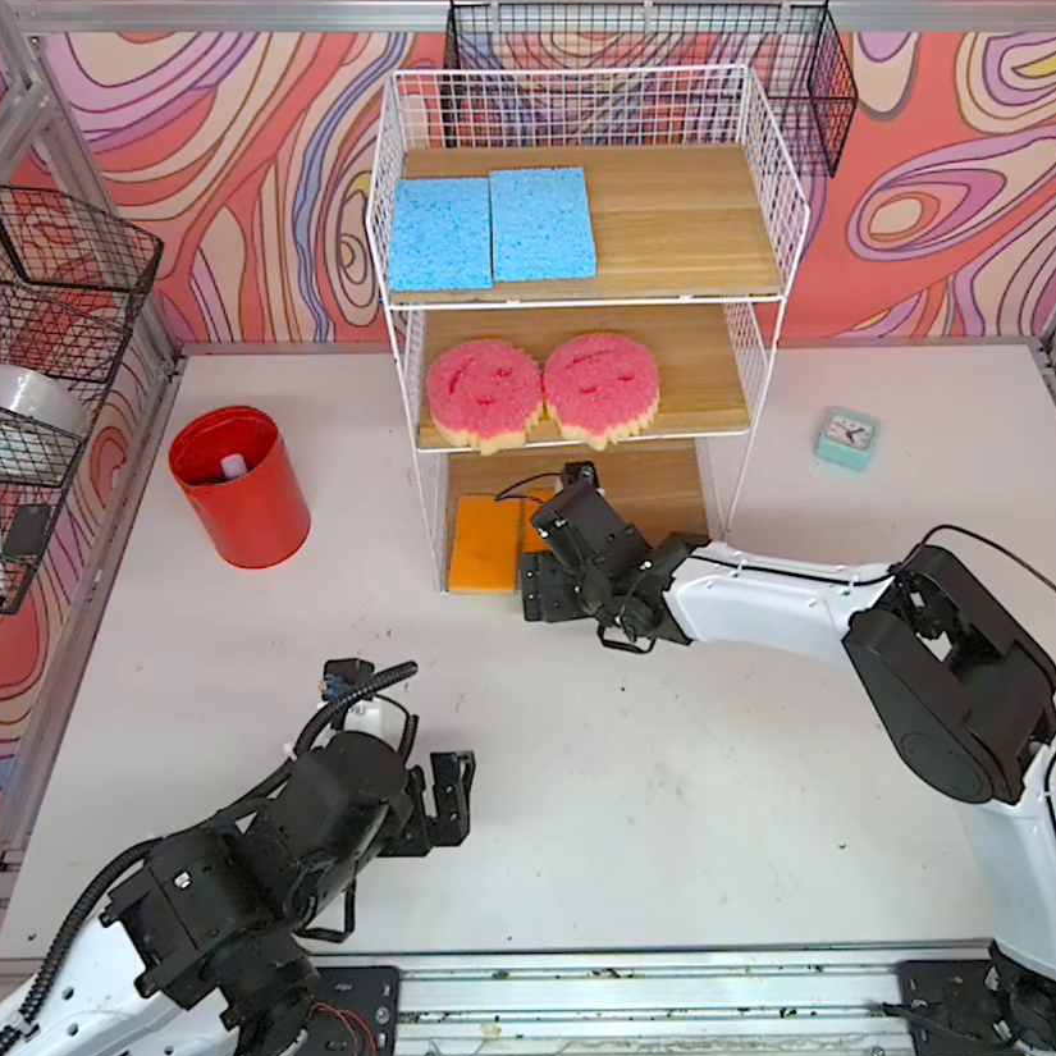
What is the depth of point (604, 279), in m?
0.71
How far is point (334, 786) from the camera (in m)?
0.56
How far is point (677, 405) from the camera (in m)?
0.84
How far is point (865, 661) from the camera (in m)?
0.54
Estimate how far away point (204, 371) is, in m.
1.25
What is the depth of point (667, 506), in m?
1.05
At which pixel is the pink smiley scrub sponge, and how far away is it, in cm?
(485, 392), 80.7 cm
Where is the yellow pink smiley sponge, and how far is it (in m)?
(603, 388), 0.804 m
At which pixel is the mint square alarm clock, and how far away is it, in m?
(850, 439), 1.113 m
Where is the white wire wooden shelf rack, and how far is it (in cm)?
(576, 265), 69.6 cm
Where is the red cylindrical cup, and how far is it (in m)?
(233, 462), 1.005 m
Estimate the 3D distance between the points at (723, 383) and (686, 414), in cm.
5.5
